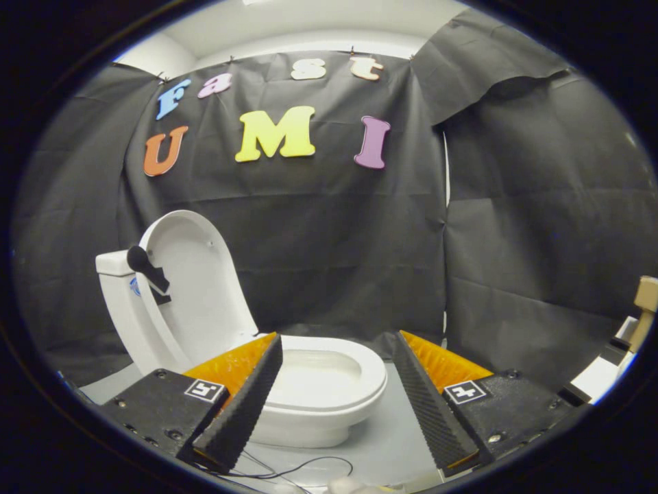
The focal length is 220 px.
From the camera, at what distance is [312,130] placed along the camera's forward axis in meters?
0.912

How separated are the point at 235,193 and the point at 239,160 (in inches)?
7.35

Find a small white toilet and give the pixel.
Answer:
[317,401]

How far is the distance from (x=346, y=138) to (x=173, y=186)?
939mm

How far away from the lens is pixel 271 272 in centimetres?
106.9

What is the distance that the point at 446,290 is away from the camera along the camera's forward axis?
0.886 meters

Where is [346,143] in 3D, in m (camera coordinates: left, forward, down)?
(-0.075, 0.938, -0.565)

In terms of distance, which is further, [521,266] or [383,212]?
[383,212]

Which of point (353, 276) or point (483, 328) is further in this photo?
point (353, 276)

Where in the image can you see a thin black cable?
(303,464)

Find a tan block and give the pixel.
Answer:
(646, 302)

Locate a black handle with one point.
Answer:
(147, 271)

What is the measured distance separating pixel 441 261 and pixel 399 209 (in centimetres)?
33.3

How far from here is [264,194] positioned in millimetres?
976

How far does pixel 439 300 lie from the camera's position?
90.9 centimetres

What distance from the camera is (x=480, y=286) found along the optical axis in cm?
66.3

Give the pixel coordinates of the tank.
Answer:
(116, 265)

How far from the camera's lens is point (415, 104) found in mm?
819

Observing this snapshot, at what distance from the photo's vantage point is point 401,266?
1013mm

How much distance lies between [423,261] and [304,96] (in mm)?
1121

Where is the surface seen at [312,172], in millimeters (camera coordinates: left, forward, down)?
(81, 962, -391)

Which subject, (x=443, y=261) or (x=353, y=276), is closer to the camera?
(x=443, y=261)
